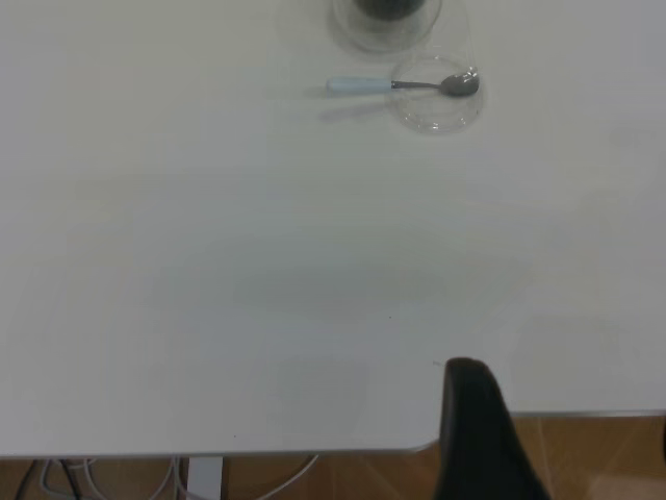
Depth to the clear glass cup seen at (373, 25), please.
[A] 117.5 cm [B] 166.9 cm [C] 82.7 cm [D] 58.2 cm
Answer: D
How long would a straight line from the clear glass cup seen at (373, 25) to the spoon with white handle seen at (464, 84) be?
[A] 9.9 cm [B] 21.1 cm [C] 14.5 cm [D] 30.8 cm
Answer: A
